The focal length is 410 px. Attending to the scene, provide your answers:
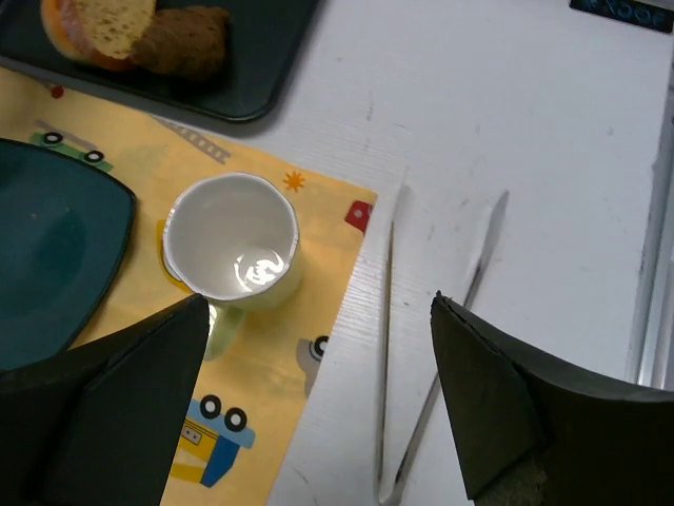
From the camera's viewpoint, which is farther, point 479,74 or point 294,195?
point 479,74

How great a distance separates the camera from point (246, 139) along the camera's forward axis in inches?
15.51

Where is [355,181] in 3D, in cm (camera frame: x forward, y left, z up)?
(38.3, -1.7, 7.2)

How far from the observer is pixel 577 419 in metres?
0.061

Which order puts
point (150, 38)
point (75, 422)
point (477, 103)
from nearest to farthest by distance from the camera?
point (75, 422), point (150, 38), point (477, 103)

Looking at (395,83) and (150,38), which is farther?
(395,83)

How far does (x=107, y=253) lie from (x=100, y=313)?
5.1 cm

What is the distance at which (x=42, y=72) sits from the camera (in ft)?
1.349

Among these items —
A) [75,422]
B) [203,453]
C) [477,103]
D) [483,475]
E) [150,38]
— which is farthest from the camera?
[477,103]

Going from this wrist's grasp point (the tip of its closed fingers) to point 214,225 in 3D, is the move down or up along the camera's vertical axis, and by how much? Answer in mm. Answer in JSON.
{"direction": "up", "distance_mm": 41}

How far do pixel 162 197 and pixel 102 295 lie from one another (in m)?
0.099

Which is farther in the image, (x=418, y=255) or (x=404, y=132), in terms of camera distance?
(x=404, y=132)

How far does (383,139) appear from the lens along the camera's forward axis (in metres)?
0.395

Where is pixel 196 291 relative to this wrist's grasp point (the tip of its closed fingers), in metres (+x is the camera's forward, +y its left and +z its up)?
(0.094, 0.077, -0.002)

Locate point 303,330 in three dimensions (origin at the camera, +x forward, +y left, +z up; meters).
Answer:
(0.348, 0.028, -0.060)

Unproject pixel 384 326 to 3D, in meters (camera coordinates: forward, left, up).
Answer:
(0.350, -0.040, -0.057)

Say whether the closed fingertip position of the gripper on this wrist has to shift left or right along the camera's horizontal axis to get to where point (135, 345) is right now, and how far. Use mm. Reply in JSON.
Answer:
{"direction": "left", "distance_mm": 41}

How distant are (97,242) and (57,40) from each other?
0.205m

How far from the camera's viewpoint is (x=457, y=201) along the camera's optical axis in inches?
14.93

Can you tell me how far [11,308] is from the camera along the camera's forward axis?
338mm

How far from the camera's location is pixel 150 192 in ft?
1.232

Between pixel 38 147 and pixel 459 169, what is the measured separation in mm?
387

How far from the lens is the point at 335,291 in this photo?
1.171ft

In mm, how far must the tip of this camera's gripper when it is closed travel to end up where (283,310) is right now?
208

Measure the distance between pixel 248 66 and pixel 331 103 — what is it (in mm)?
94

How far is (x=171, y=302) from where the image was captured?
1.153 ft

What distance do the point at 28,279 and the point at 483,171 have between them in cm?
41.6
